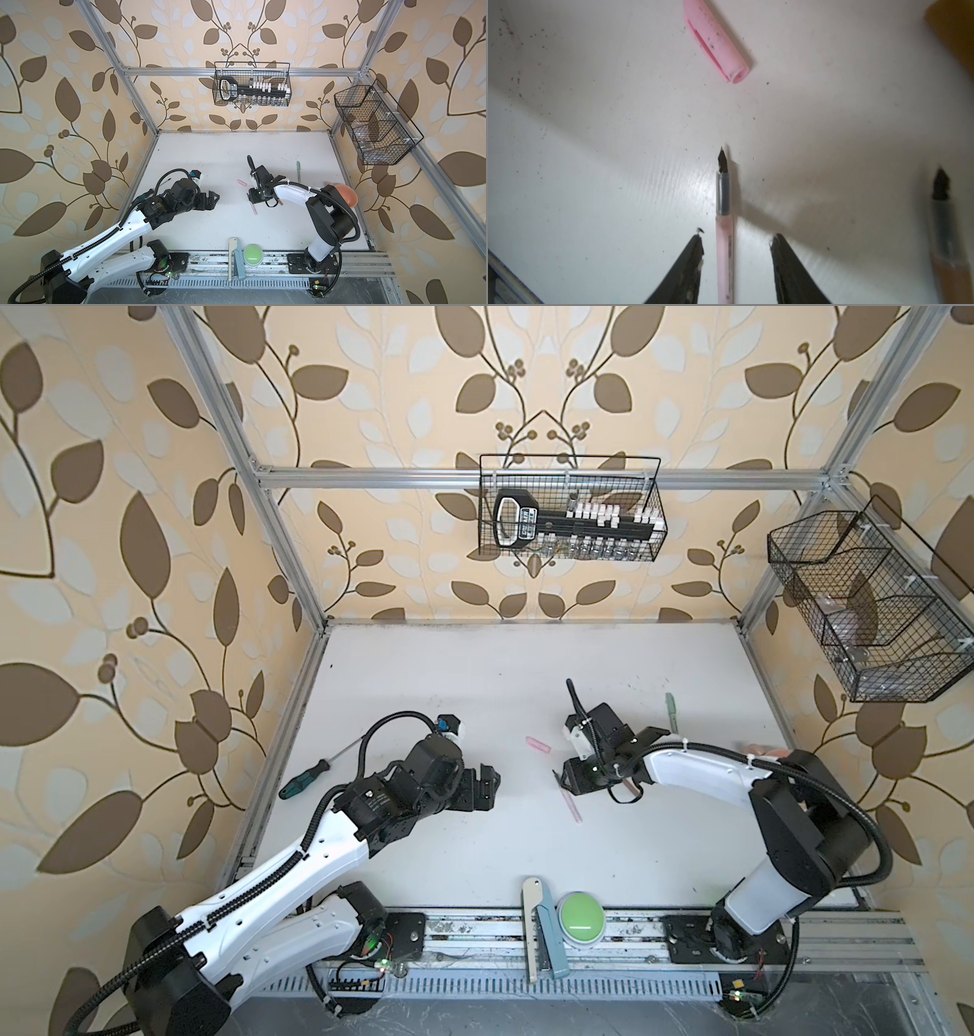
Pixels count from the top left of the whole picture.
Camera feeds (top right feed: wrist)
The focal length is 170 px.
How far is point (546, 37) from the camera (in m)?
0.151
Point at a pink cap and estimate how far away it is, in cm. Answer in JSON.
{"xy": [719, 42], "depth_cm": 9.7}
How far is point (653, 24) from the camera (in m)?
0.119
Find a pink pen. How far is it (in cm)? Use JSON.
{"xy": [724, 250], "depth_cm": 12.3}
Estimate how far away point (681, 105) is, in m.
0.120
